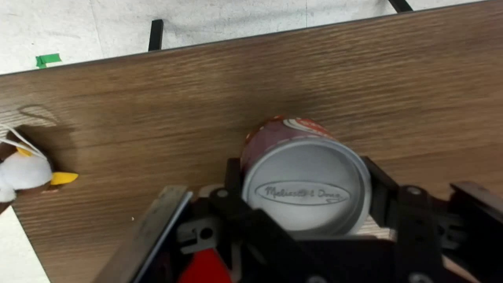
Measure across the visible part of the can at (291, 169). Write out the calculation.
Actual size ≈ 7.3 cm
Endpoints: (248, 139), (364, 221)
Size in the image = √((364 - 248)² + (221 - 139)²) = 142 px
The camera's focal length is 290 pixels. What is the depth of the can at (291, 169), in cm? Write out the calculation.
Distance from the camera = focal length × actual size / size in the image = 290 × 7.3 / 142 = 14.9 cm
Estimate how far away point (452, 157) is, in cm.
23.8
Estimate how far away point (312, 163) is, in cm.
14.1
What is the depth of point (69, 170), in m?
0.23
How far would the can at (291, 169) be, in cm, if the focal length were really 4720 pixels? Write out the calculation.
Distance from the camera = focal length × actual size / size in the image = 4720 × 7.3 / 142 = 242.6 cm
